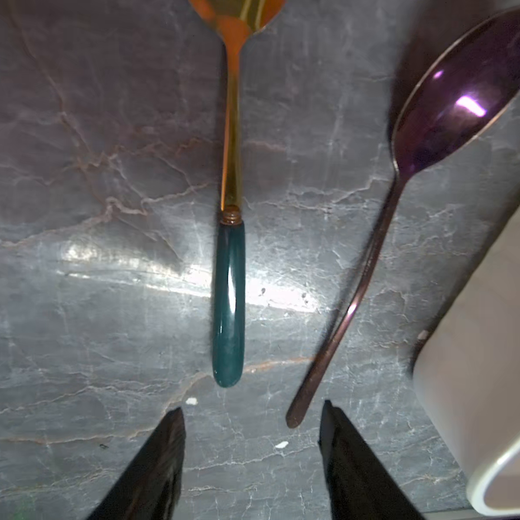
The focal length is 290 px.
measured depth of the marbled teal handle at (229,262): 12 cm
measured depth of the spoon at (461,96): 10 cm
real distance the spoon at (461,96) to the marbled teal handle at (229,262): 10 cm
